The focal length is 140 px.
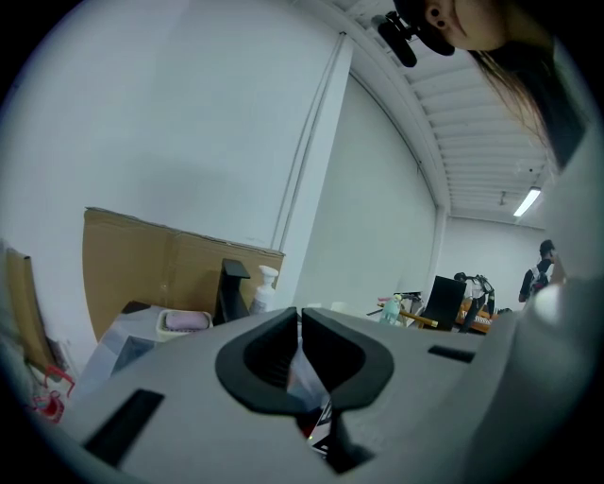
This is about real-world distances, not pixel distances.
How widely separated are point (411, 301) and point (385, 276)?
84.8cm

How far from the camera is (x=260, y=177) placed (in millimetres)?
416

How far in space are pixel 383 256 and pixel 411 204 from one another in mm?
986

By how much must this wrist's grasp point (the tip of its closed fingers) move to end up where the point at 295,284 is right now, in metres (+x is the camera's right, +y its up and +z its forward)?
(-0.024, -0.110, 0.394)

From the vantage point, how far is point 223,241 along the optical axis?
358mm

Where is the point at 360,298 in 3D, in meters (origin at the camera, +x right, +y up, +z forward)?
(0.531, -0.525, 1.158)

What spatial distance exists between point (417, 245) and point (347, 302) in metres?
1.815

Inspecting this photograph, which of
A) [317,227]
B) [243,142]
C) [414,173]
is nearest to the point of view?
[243,142]

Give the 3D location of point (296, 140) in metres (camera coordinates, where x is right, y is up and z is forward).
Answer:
(-0.013, 0.365, 0.463)

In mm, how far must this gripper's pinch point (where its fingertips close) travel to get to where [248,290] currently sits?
346

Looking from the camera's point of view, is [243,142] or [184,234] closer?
[184,234]

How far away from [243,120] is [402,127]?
197.3 cm

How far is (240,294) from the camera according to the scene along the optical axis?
27.9cm

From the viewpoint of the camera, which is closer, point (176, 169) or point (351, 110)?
point (176, 169)

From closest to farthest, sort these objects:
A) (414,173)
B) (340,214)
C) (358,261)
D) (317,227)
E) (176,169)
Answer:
(176,169), (317,227), (340,214), (358,261), (414,173)

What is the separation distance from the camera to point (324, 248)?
0.834 metres

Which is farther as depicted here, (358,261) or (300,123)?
(358,261)

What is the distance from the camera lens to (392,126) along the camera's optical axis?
3.915ft

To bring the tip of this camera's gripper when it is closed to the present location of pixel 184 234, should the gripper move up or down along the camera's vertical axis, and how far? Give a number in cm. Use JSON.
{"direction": "up", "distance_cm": 6.4}

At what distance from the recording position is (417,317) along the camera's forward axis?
25.18 inches

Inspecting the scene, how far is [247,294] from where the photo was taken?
398 millimetres

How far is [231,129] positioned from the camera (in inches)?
13.58

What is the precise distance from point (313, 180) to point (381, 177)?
974 millimetres

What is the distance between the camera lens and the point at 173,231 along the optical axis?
0.291 meters

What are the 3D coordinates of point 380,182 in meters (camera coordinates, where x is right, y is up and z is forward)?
(0.705, 0.494, 1.104)

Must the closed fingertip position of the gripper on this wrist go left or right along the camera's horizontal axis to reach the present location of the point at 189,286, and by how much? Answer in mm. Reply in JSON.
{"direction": "left", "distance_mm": 306}

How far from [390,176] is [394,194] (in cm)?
18.8
